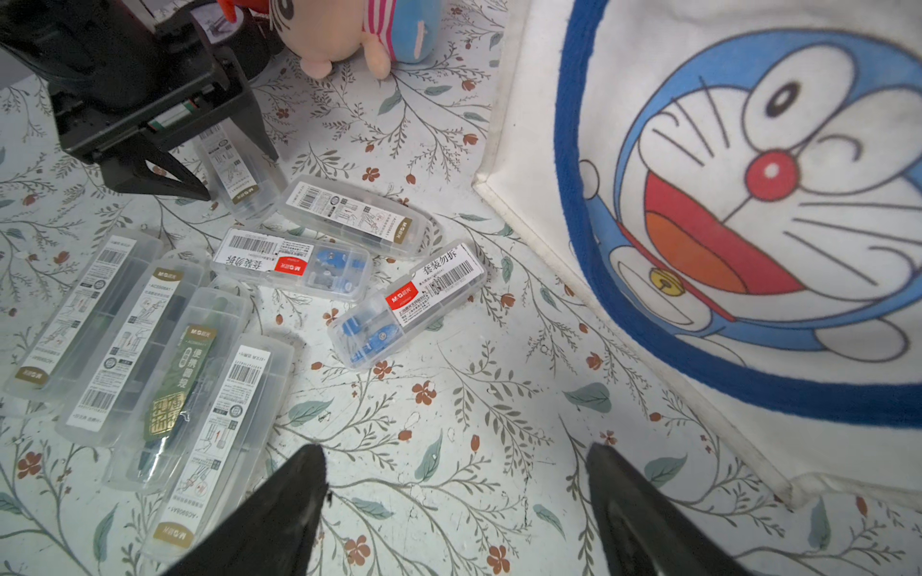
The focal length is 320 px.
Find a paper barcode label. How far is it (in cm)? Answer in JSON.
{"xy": [193, 490], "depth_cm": 20.1}
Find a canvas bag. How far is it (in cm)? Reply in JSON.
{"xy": [702, 166], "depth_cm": 14.0}
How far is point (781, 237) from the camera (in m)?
0.13
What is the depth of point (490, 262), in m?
0.28
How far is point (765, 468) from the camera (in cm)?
21.7
